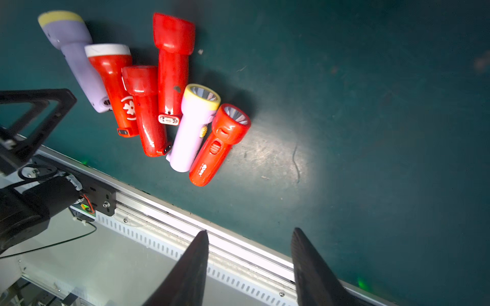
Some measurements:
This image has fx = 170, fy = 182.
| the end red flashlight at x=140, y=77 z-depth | 21.0 centimeters |
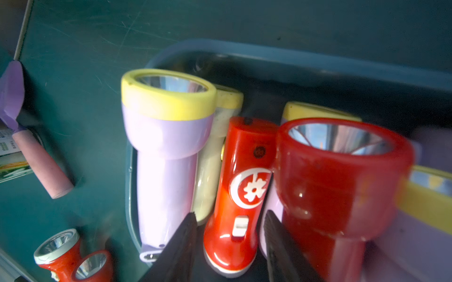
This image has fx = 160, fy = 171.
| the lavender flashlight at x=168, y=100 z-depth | 7.2 centimeters |
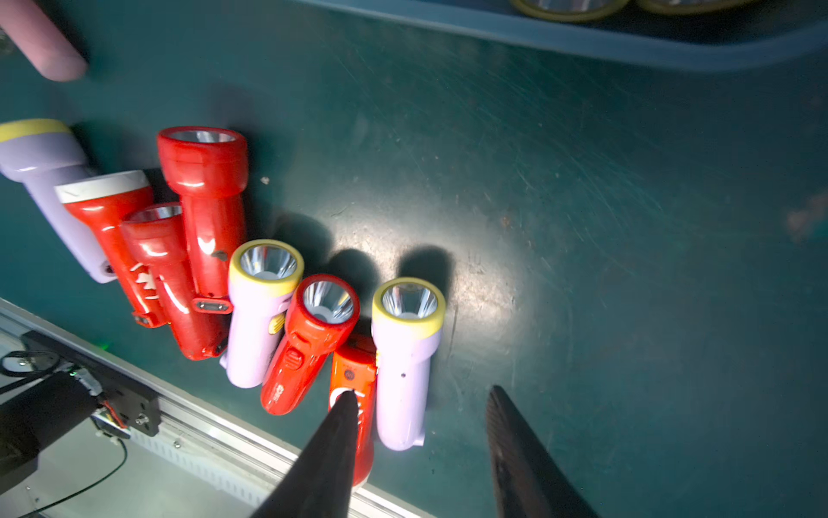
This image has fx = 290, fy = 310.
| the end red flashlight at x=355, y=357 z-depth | 21.0 centimeters |
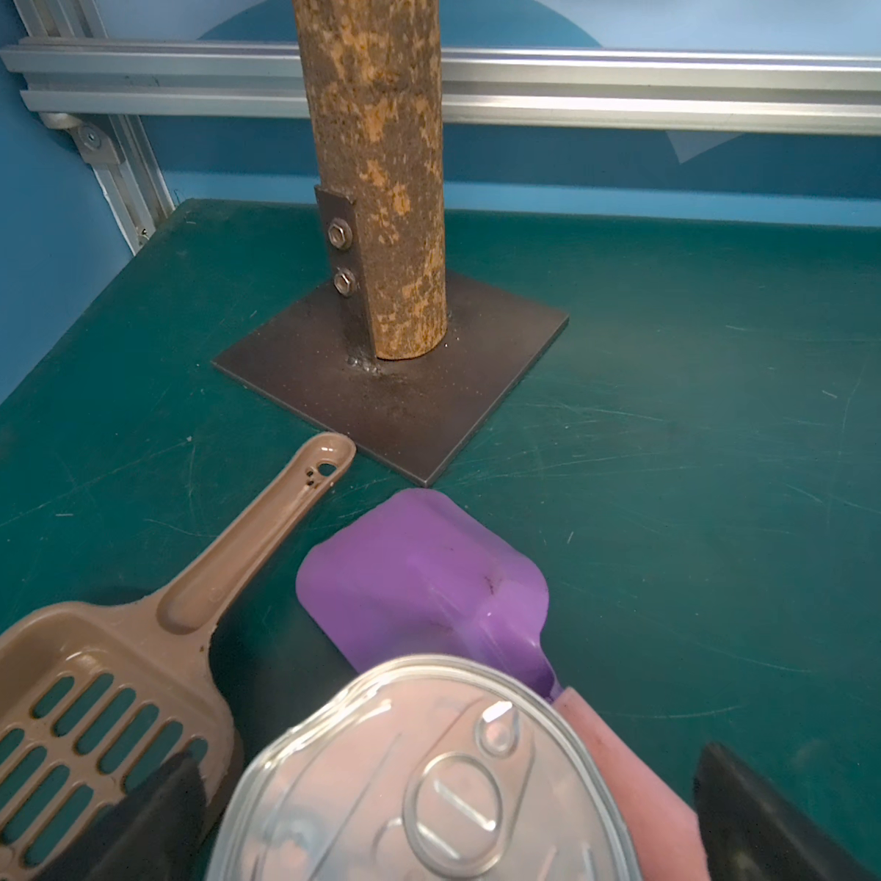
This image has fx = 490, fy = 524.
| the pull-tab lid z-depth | 9.4 centimeters |
